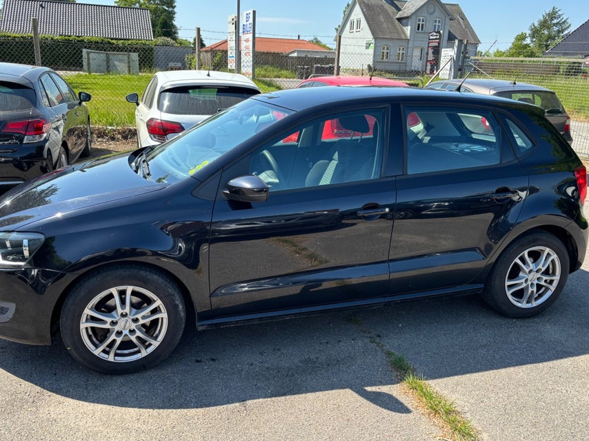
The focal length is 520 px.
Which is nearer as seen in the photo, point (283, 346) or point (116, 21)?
point (283, 346)

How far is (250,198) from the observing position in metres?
3.02

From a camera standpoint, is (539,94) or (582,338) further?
(539,94)

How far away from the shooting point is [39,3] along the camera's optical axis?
48323 mm

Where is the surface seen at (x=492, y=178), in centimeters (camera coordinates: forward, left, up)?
(373, -141, 30)

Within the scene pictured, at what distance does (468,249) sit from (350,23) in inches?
2545

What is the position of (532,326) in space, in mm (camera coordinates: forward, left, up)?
(3963, -1788, -802)

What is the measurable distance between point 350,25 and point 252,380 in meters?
65.5

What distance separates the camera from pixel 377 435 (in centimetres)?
271

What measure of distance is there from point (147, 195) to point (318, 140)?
1.22 meters

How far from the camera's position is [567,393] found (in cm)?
316

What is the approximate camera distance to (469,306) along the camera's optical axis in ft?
14.0

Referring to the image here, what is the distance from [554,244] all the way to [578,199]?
42 centimetres

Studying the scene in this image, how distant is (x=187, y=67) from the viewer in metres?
29.8

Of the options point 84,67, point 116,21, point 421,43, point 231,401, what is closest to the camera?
point 231,401

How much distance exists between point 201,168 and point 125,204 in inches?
20.6

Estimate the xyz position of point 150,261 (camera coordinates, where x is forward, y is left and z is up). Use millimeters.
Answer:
(2964, 828, -236)

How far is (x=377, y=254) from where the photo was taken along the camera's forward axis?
3474 mm

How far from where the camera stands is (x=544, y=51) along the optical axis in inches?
3166

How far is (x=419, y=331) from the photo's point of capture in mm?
3815

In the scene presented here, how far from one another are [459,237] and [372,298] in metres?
0.76

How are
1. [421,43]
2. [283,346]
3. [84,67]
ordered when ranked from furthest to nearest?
[421,43], [84,67], [283,346]

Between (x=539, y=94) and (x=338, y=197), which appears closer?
(x=338, y=197)
